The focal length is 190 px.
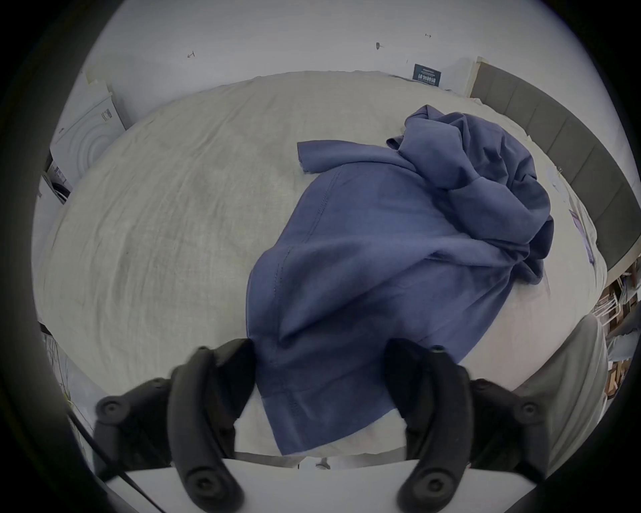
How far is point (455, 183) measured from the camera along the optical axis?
138 mm

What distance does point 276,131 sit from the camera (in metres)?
0.22

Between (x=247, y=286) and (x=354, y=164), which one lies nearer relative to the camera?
(x=247, y=286)

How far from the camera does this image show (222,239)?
142 millimetres

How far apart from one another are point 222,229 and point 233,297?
6.3 cm

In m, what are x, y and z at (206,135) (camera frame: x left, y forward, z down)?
(0.191, 0.234, -0.202)

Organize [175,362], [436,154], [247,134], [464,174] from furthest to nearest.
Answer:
[247,134]
[436,154]
[464,174]
[175,362]

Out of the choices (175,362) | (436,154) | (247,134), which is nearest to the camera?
(175,362)

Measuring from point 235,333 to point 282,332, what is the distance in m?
0.03

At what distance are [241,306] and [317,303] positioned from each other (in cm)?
5.3

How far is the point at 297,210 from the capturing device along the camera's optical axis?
0.16 meters

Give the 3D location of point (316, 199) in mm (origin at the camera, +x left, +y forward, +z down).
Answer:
(4, 175, -55)

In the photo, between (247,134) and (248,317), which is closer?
(248,317)

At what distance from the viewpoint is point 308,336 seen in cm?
12.6

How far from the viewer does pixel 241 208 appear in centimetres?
15.7

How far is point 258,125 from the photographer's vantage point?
0.773ft

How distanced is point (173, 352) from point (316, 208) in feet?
0.56

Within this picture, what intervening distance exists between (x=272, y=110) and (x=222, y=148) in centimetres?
13.3

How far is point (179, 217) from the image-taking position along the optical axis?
0.15 metres

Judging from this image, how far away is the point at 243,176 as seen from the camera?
0.18 metres

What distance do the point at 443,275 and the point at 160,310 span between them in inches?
9.88

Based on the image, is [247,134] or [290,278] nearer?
[290,278]

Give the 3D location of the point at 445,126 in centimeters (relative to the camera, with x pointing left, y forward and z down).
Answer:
(-14.0, 15.0, -14.8)
